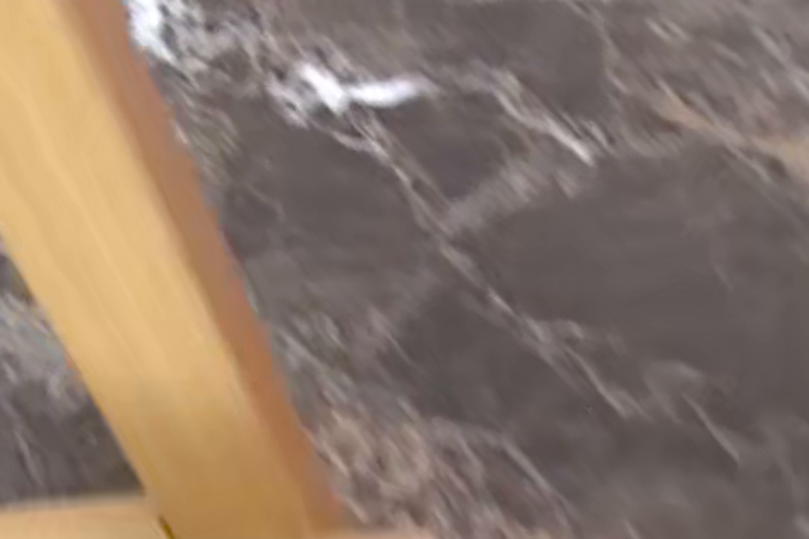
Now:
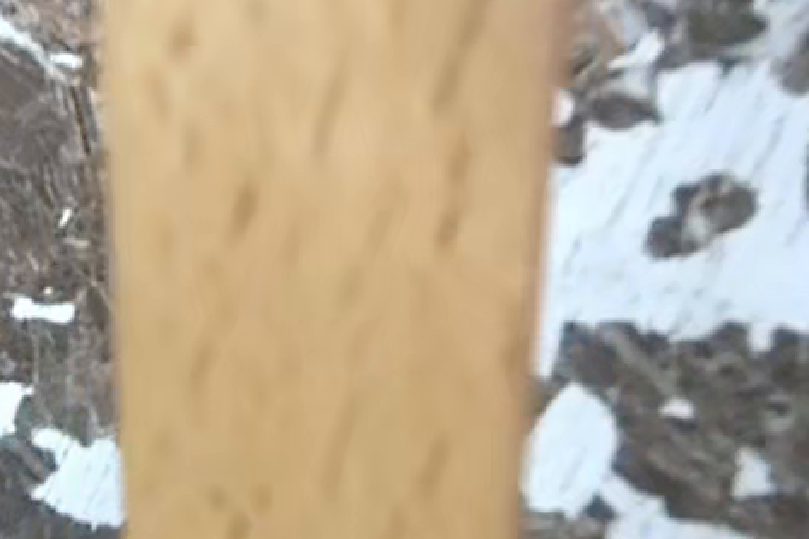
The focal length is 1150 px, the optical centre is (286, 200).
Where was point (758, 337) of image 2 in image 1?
out of view
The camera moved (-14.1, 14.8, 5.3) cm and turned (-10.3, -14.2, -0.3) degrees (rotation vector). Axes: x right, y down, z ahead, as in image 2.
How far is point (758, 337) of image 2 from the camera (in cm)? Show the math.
Same point in image 1: out of view, so can't triangulate
Depth: about 14.8 cm
